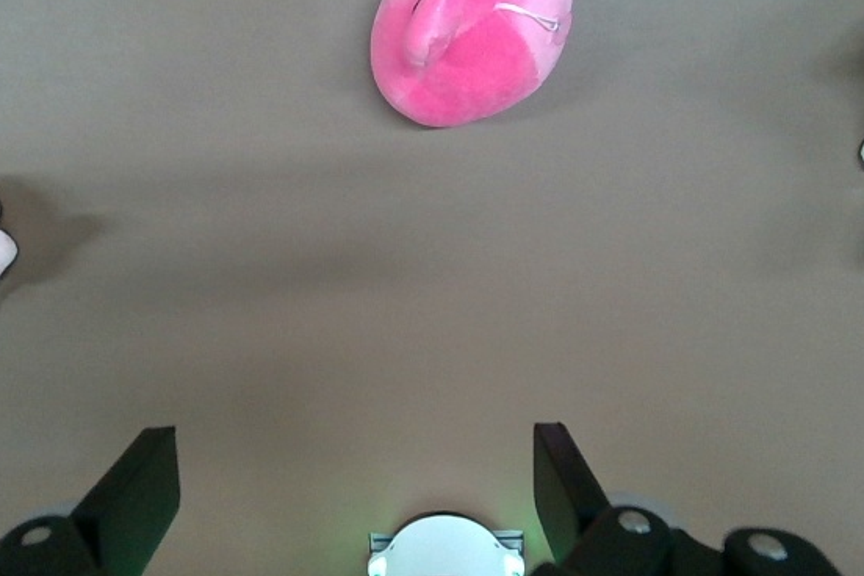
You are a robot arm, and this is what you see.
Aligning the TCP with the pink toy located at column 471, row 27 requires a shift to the right.
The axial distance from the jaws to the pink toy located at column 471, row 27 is 306 mm.
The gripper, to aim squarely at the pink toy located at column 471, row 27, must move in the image up.
